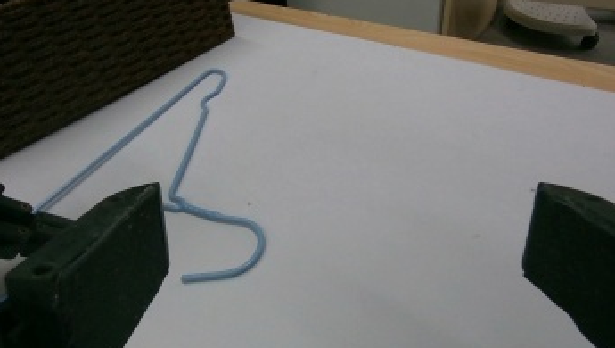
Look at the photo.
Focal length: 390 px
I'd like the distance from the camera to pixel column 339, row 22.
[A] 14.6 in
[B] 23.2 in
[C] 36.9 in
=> [B]
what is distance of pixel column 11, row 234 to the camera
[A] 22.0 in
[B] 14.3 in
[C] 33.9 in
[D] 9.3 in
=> [D]
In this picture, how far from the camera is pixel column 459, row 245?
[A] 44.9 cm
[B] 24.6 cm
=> [B]
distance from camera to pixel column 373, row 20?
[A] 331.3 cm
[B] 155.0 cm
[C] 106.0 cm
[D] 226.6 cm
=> [B]
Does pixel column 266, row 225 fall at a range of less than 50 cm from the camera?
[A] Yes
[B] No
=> [A]
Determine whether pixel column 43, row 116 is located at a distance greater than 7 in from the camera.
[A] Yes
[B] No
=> [A]
